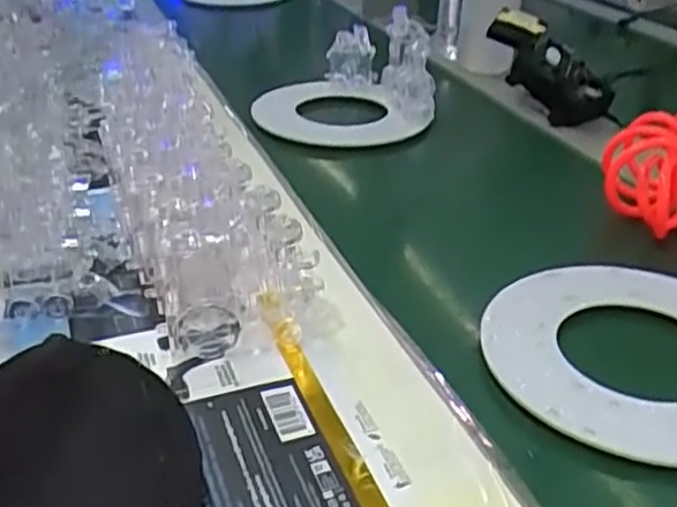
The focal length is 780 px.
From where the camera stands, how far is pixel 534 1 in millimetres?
1428

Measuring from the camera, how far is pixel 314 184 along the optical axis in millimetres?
836

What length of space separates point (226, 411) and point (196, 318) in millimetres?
68

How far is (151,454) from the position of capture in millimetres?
384

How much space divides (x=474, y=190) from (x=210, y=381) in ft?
2.052

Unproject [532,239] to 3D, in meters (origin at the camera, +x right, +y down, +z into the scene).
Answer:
(0.285, -0.021, 1.152)

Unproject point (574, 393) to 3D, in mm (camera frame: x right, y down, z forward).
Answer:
(136, 81, 450)

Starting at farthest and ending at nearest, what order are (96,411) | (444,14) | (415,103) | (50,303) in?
(444,14) > (415,103) > (50,303) > (96,411)

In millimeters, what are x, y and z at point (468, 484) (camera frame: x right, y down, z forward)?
(64, 114, 386)

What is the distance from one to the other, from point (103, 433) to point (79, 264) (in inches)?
6.41

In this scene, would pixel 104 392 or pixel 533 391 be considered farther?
pixel 533 391

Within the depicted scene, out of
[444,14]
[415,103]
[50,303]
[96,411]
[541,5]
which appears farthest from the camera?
[541,5]

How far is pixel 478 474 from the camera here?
1.292 feet

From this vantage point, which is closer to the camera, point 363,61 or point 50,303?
point 50,303

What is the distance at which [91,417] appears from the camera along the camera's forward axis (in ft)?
1.286

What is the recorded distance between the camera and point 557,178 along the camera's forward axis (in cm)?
107.2

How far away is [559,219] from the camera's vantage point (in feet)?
3.749

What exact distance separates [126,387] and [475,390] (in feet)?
0.679

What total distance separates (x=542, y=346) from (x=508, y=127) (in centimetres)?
54.3

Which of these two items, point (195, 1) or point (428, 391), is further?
point (195, 1)

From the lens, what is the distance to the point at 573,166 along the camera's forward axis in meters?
1.055

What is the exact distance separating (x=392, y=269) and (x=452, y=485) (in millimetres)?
700

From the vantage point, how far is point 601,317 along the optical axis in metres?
0.532
